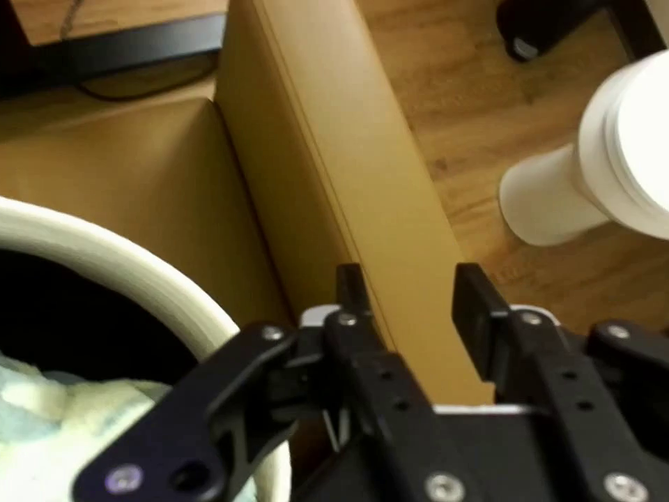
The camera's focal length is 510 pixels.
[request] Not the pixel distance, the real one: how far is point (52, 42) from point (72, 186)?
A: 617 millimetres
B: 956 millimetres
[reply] A
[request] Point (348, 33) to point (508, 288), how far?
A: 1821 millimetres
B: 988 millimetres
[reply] B
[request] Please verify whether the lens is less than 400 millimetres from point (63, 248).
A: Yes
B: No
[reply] A
